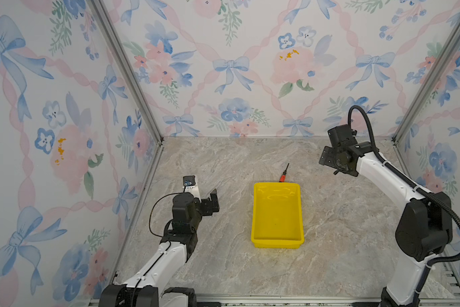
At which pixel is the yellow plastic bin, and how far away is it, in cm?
(277, 219), 95.5 cm
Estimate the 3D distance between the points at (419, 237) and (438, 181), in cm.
59.5
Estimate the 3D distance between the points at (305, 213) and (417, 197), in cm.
50.2
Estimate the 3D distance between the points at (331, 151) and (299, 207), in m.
0.23
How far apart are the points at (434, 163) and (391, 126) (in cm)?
29.1
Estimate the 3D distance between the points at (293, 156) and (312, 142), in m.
0.13
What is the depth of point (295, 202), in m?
0.92
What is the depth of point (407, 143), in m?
1.19
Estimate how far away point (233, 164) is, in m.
1.13
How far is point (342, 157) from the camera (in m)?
0.69
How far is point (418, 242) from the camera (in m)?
0.51
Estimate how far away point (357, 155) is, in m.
0.64
